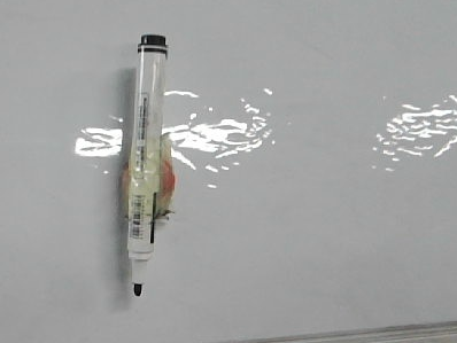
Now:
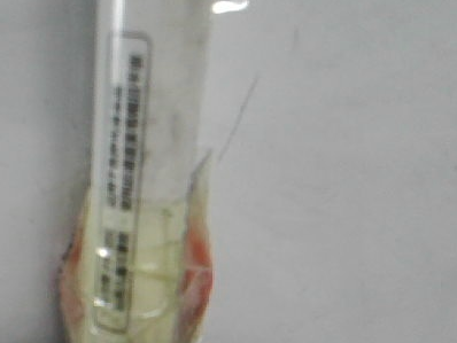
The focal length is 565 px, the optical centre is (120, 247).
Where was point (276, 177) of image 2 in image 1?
[214, 160]
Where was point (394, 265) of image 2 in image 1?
[256, 204]
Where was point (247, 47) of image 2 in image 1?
[208, 116]
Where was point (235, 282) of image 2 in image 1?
[197, 197]
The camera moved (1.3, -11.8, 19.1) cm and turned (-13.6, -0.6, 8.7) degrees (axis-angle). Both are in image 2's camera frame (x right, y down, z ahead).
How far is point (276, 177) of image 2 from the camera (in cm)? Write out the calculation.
Same point in image 1: (214, 160)
Lens distortion: small
Without the rotation = (214, 160) rotated by (13.6, 0.6, -8.7) degrees = (201, 0)
Shift in y = 0 - 177 = -177 px
Pixels from centre = 0 - 247 = -247 px
Depth = (focal length * move down - pixels from centre * move ahead) / shift = (565 * (-11.8) - (-247) * 19.1) / (-177) = (-6667 - (-4717.7)) / (-177) = -1949.3 / (-177) = 11.0 cm
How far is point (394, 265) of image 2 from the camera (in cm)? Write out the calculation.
Same point in image 1: (256, 204)
Lens distortion: small
Without the rotation = (256, 204) rotated by (13.6, 0.6, -8.7) degrees = (251, 42)
Shift in y = 42 - 265 = -223 px
Pixels from centre = 42 - 247 = -205 px
Depth = (focal length * move down - pixels from centre * move ahead) / shift = (565 * (-11.8) - (-205) * 19.1) / (-223) = (-6667 - (-3915.5)) / (-223) = -2751.5 / (-223) = 12.3 cm
